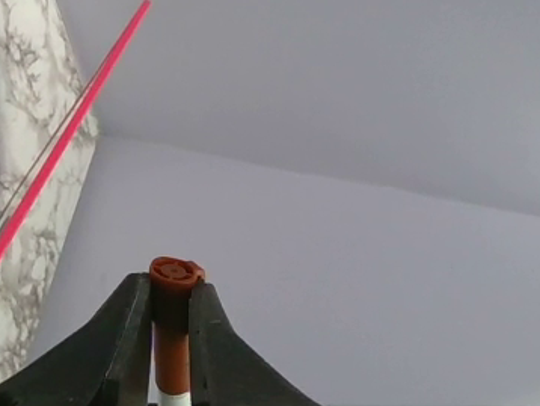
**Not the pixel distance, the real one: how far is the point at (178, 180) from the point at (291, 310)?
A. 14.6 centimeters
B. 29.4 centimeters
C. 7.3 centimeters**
B. 29.4 centimeters

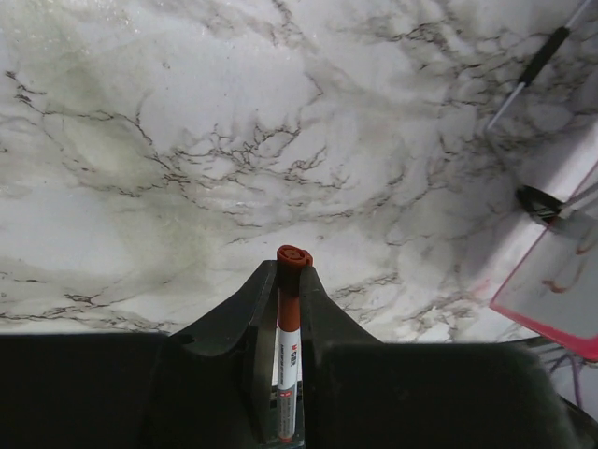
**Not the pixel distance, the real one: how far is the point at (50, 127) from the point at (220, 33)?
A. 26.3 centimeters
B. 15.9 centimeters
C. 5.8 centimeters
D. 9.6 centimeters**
D. 9.6 centimeters

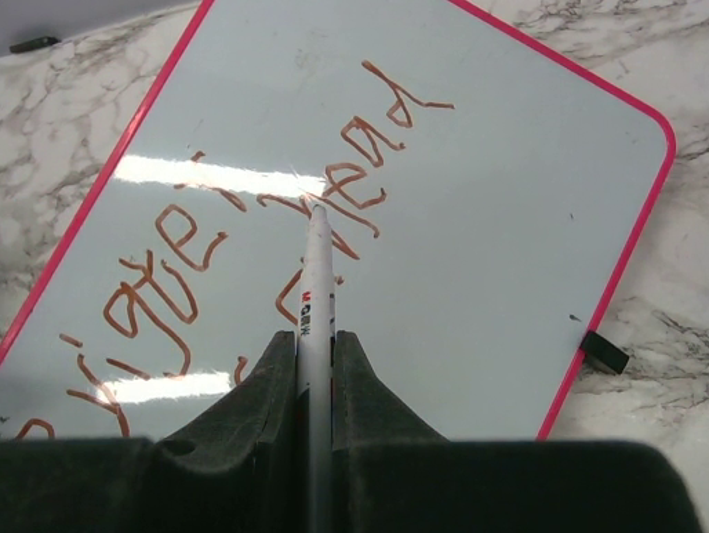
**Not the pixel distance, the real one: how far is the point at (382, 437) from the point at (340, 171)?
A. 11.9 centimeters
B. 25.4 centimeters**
B. 25.4 centimeters

